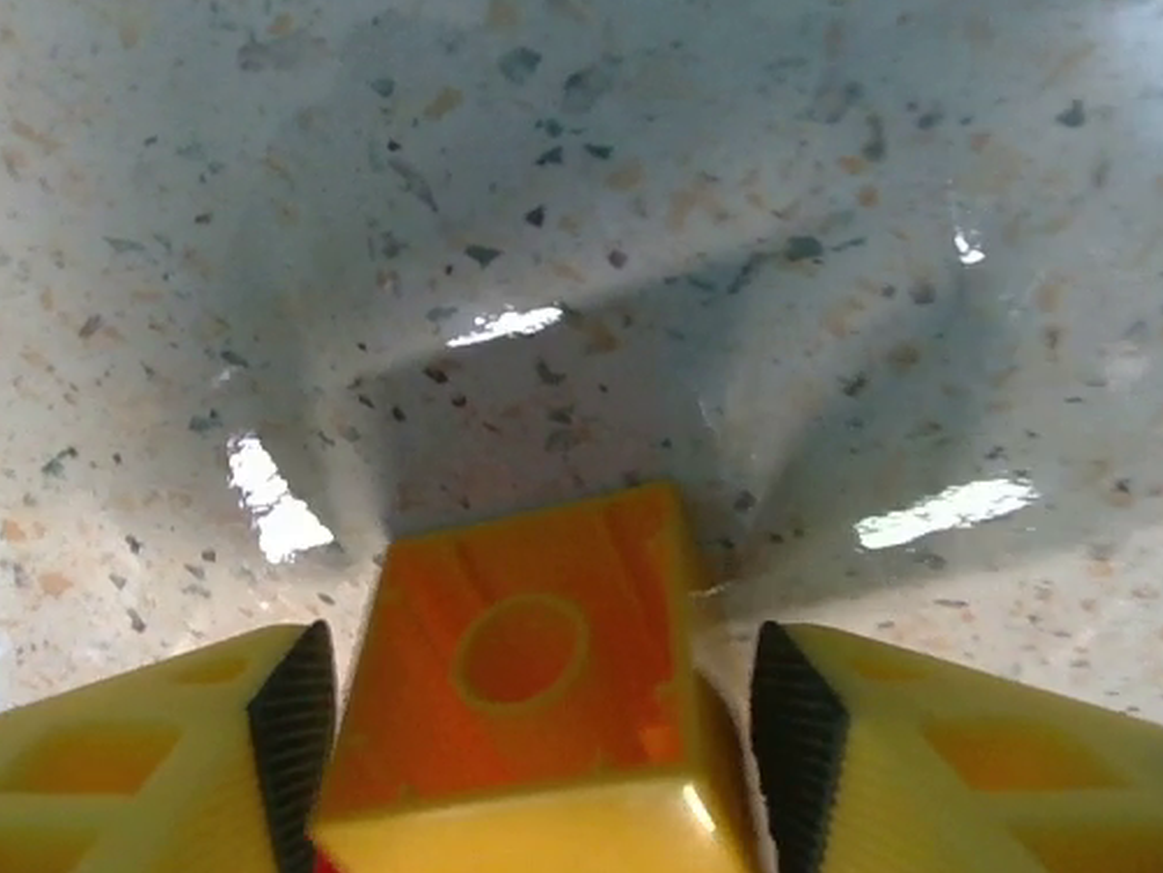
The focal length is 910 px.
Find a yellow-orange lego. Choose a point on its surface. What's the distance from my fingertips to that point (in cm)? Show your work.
Where the fingertips would meet: pixel (542, 667), depth ≈ 9.3 cm
Yellow-orange lego: pixel (534, 728), depth ≈ 7.3 cm
Forward = object depth − fingertip depth = 7.3 − 9.3 = -2.0 cm
Right of the fingertips ≈ -0.1 cm
Down from the fingertips ≈ -0.2 cm
Straight-line distance = √(forward² + right² + down²) = √((-2.0)² + (-0.1)² + (-0.2)²) = 2.0 cm
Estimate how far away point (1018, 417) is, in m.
0.08
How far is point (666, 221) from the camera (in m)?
0.07
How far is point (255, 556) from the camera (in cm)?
10.0
